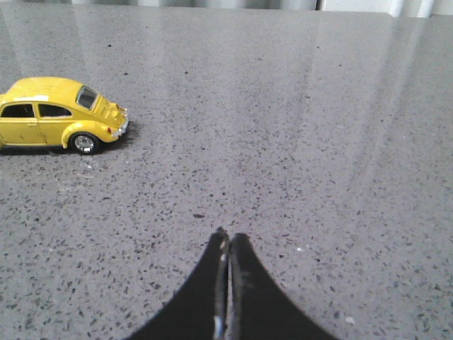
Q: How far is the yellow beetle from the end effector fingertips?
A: Around 0.171m.
